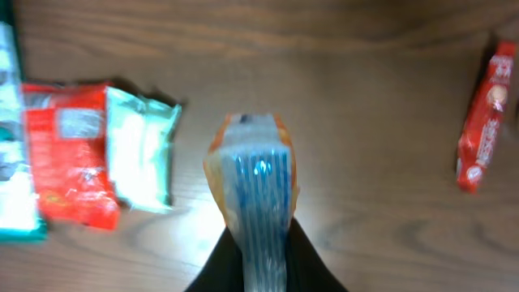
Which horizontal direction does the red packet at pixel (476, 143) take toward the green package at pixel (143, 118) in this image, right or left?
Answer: left
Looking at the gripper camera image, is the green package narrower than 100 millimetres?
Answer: yep
